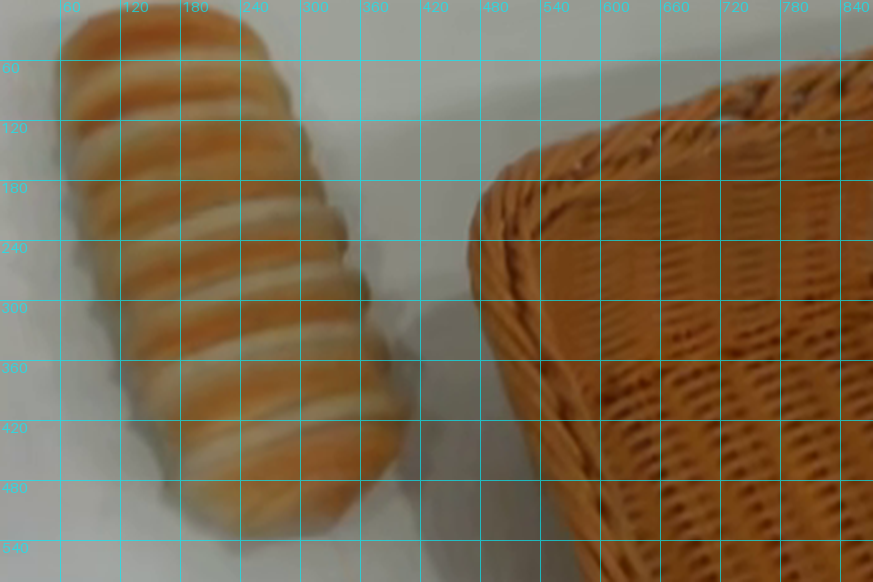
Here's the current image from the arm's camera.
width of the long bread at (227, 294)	6.5 cm.
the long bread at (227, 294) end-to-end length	14.4 cm.
